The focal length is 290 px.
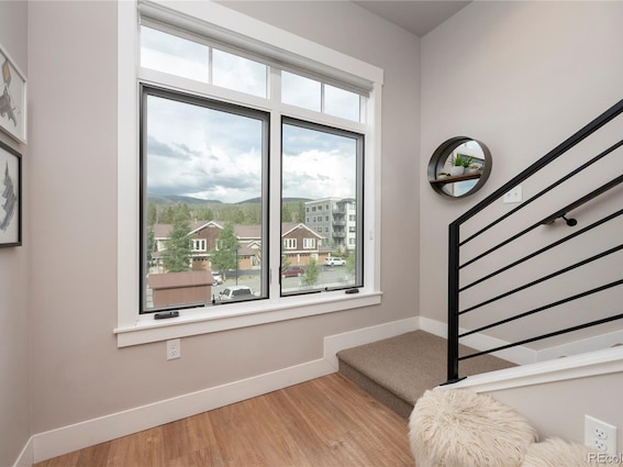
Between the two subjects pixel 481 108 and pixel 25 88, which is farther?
pixel 481 108

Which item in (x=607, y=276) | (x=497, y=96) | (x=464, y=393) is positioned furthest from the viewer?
(x=497, y=96)

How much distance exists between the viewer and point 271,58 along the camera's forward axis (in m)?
2.16

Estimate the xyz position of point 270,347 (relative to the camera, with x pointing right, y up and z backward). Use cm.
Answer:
(-30, -82, -210)

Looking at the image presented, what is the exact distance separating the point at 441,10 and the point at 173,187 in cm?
271

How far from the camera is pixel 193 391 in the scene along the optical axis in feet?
5.99

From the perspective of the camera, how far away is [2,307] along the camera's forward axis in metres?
1.18

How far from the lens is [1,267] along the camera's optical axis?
1.18 meters

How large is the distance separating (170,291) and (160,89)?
1271 mm

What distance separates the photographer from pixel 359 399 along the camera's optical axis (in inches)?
79.3

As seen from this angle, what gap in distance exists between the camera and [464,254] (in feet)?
8.38

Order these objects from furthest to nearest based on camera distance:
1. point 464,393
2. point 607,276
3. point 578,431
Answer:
point 607,276 > point 464,393 > point 578,431

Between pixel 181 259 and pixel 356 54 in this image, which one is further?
pixel 356 54

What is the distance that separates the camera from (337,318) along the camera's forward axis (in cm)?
241

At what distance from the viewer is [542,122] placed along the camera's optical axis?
6.83 ft

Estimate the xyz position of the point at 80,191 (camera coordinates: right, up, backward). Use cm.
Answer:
(-123, 22, -153)

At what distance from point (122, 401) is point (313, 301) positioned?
1328 millimetres

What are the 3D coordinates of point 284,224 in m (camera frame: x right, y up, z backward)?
(-0.22, 0.07, -2.29)

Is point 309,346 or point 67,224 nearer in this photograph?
point 67,224

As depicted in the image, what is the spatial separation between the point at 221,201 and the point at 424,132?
2065 mm

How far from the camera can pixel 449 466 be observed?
3.81 ft

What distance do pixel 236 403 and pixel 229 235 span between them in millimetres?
1132

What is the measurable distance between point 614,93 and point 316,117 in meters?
1.86
